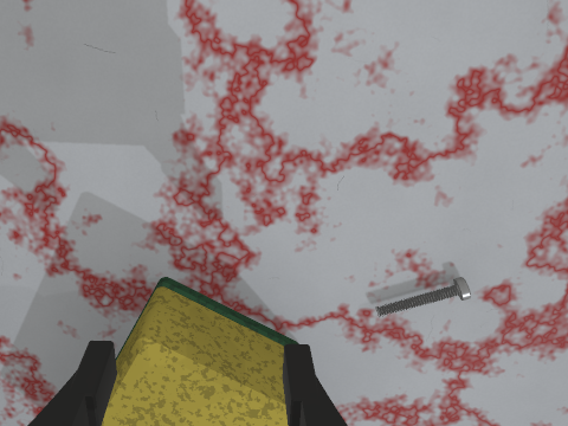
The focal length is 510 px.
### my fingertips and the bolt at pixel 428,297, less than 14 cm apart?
Yes

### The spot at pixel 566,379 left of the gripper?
No

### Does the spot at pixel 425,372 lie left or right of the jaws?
Easy: right.

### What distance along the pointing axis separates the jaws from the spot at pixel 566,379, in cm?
3.5 cm in the pointing direction.

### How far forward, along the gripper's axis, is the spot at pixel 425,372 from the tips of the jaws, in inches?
Around 1.4 in to go.

